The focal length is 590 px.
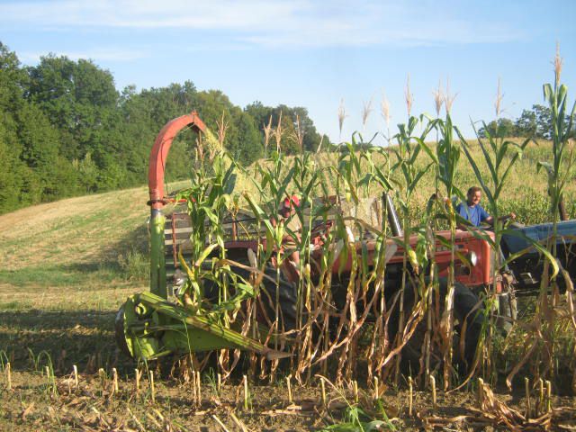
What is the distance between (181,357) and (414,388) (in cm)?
192

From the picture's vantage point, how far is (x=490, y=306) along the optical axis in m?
4.01

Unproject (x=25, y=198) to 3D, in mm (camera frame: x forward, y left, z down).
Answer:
(39094, 17283, -1156)

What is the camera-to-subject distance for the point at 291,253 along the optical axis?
4.64 meters

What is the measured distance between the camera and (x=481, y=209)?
6.77m

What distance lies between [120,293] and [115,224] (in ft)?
46.7

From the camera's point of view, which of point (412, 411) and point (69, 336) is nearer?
point (412, 411)

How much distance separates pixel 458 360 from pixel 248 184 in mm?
10319

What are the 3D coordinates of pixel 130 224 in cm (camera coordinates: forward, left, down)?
(2392, 637, 34)

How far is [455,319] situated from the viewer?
4605 mm

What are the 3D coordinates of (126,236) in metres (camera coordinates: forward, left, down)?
(21.66, 5.90, 0.74)

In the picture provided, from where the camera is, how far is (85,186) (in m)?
48.4

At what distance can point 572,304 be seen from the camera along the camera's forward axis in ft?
12.4

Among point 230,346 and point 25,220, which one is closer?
point 230,346

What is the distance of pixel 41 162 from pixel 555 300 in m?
44.1

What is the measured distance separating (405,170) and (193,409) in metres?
2.28

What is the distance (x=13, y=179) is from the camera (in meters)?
37.7

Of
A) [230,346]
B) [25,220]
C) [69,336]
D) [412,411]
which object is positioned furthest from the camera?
[25,220]

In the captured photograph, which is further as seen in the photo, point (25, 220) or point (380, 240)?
point (25, 220)

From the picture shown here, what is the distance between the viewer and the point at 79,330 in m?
6.93

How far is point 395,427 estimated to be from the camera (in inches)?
139

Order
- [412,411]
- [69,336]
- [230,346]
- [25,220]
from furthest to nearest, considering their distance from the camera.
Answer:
1. [25,220]
2. [69,336]
3. [230,346]
4. [412,411]

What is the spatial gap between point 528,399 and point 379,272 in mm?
1304
